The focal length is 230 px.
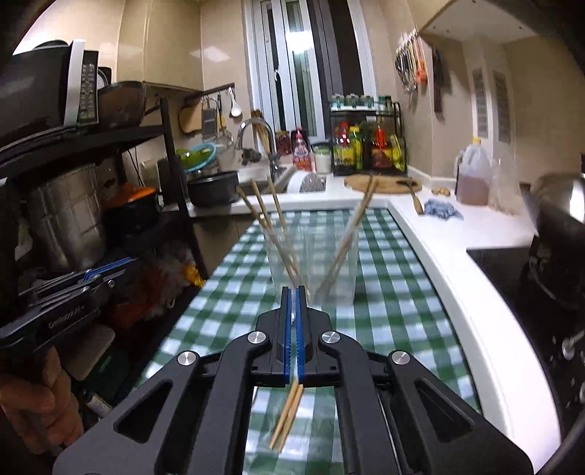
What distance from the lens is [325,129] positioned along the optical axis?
4.162ft

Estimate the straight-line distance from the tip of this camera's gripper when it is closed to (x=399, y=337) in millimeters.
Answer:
260

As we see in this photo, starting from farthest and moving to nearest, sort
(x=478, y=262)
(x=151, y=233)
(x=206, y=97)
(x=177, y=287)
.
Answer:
1. (x=206, y=97)
2. (x=177, y=287)
3. (x=151, y=233)
4. (x=478, y=262)

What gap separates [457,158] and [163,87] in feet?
4.823

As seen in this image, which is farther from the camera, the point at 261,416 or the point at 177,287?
the point at 177,287

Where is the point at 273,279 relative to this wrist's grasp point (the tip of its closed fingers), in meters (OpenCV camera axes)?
(-0.034, 0.034, 0.256)

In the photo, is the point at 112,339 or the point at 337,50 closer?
the point at 112,339

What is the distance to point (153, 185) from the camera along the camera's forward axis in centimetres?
106.4

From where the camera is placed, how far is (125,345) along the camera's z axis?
539 millimetres

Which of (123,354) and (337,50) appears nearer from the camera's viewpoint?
(123,354)

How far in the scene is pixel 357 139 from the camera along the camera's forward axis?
1.075 metres

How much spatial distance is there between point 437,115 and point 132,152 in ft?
4.484

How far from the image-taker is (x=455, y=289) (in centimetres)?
29.0

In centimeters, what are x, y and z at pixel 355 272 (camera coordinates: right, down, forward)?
(10.3, 5.4, 35.4)

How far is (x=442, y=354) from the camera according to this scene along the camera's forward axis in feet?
0.796

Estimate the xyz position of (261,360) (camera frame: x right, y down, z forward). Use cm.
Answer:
(-1.1, 4.3, 7.1)

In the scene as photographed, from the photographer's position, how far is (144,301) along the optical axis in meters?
0.705

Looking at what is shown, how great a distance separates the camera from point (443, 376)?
0.692ft

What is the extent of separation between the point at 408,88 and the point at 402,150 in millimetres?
340

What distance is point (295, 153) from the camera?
120.7 centimetres

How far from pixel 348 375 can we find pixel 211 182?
31.66 inches

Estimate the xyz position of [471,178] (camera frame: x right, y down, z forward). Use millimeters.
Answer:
(626, -211, 580)

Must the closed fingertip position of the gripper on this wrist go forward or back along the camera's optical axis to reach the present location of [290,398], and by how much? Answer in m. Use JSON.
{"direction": "forward", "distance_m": 0.100}

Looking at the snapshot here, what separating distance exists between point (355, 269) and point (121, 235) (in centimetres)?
80.3

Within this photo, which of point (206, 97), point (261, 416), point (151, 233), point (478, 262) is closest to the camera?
point (261, 416)

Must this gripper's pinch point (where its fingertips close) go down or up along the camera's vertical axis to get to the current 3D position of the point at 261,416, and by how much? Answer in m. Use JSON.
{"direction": "down", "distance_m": 0.180}

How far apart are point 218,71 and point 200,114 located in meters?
0.316
